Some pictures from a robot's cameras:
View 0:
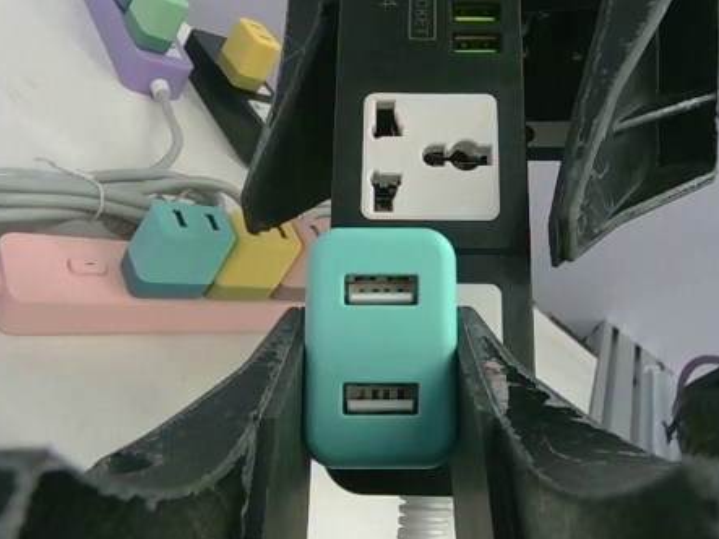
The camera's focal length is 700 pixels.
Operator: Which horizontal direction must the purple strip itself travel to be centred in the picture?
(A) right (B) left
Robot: (A)
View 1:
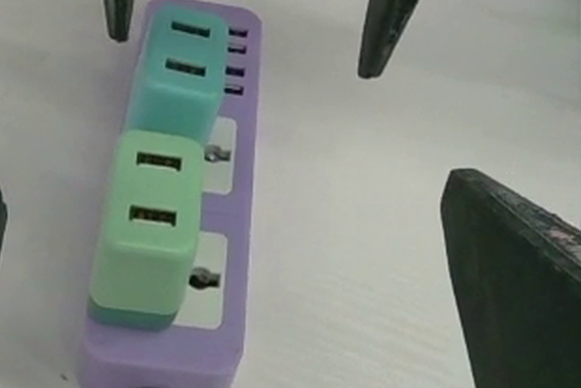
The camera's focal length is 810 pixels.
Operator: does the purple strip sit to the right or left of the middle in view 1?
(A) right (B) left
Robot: (B)
